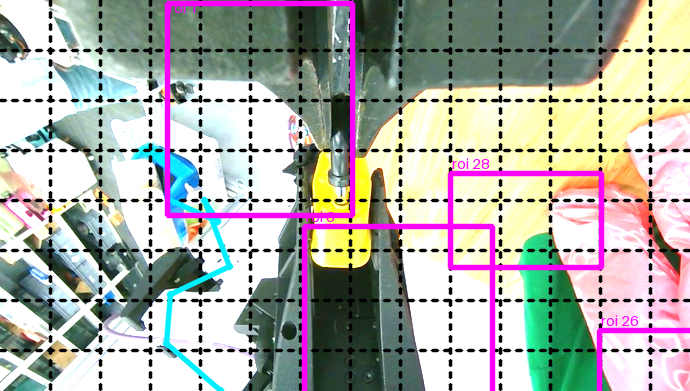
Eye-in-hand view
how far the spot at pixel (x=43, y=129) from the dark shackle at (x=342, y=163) About 4073 millimeters apart.
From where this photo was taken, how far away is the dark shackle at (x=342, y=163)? I'd say 135 millimeters.
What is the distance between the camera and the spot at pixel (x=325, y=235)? I'd estimate 150 millimeters.
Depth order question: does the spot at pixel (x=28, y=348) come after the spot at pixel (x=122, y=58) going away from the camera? Yes.
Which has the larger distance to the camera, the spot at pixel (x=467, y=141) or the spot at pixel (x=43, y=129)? The spot at pixel (x=43, y=129), by depth.
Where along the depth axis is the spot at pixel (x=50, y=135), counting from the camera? I'd say 3162 millimeters.
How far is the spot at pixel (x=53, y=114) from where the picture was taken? Depth: 1077 millimeters.
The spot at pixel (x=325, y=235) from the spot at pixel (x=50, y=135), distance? I get 4025 millimeters.
